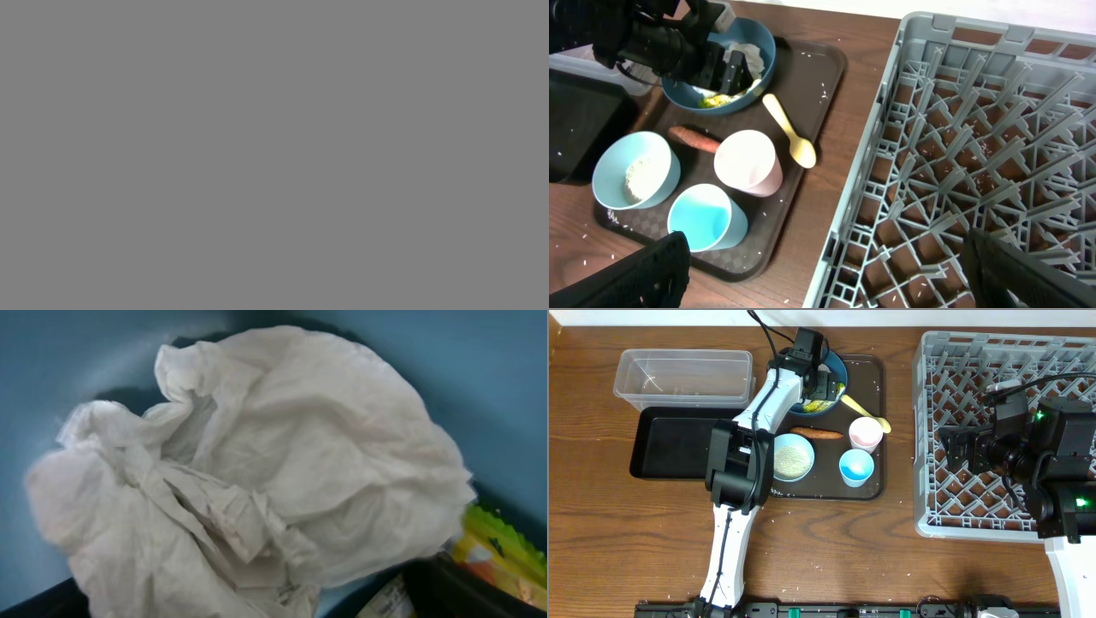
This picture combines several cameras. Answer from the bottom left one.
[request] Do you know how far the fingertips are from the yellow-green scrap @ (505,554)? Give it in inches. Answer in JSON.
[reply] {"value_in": 3.4}
